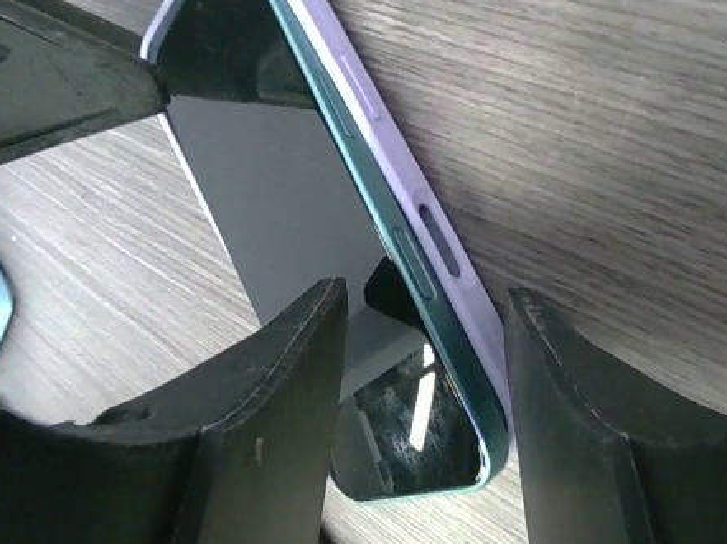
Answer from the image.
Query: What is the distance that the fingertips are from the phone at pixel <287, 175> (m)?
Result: 0.050m
